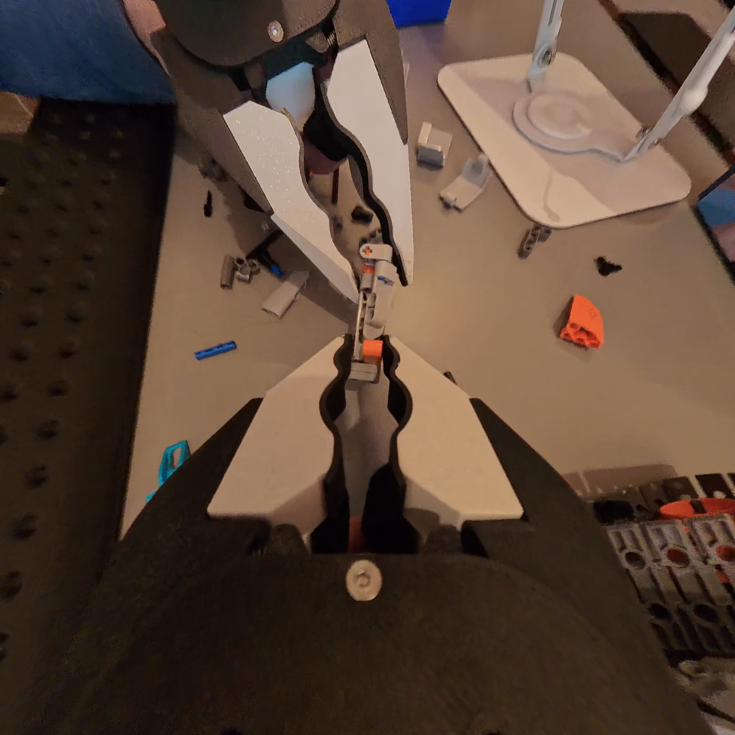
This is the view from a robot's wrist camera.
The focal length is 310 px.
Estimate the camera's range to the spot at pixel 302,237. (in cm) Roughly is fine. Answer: 15 centimetres
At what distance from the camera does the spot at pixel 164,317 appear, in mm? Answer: 201 millimetres
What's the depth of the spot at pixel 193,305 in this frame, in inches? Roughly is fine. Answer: 8 inches
